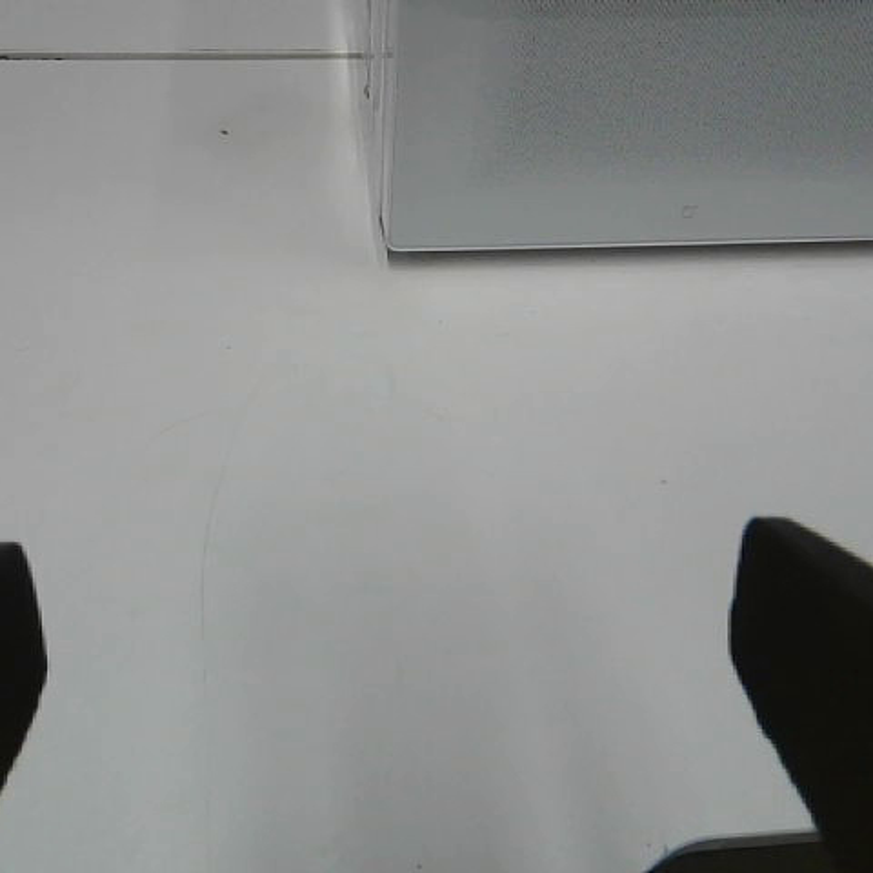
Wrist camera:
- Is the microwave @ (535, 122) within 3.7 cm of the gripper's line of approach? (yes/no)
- No
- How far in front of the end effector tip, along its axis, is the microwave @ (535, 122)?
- 0.392 m
